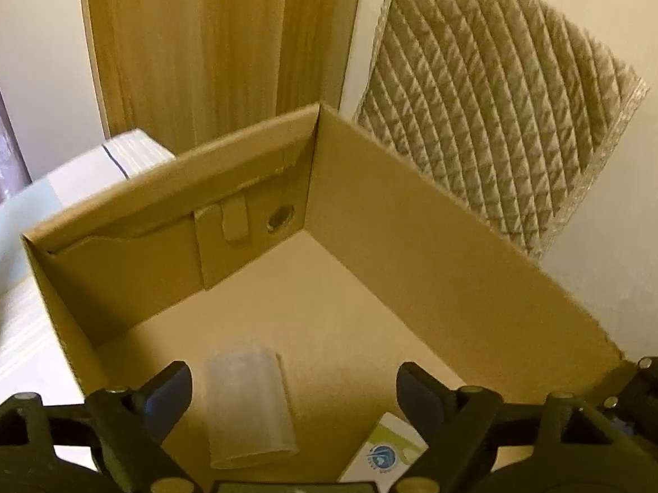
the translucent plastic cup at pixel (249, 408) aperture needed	6 centimeters
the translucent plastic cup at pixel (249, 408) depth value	26 centimeters
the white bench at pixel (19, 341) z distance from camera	29 centimeters
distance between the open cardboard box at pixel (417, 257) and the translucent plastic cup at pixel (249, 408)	15 centimeters
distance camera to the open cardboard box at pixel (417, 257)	28 centimeters
